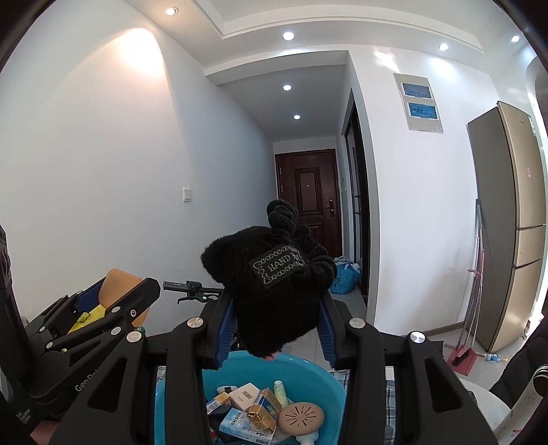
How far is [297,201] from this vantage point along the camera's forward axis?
13.496 ft

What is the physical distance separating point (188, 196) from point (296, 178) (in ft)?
9.89

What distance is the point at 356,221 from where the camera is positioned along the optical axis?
2.82 m

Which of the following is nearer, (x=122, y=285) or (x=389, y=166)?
(x=122, y=285)

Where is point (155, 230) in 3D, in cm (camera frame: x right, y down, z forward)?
(-64.5, 0.9, 103.1)

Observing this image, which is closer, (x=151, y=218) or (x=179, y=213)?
(x=151, y=218)

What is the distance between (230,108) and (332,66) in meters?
1.17

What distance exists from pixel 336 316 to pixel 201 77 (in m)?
1.99

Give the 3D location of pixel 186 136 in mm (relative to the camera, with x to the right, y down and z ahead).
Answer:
(-607, -651, 1300)

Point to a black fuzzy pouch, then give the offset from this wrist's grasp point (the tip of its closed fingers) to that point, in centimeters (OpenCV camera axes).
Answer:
[270, 284], offset (-0.2, -1.2, -3.8)

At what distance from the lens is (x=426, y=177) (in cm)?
116.9

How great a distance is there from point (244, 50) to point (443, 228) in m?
2.10

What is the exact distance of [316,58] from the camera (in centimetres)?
131.6

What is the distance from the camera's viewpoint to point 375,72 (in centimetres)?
114.0

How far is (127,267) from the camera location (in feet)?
2.67

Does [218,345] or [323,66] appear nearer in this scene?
[218,345]

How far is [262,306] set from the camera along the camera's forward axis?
90 mm

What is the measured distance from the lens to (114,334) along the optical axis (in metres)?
0.08

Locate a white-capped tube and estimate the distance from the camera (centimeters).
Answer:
(281,392), 33.1 centimeters
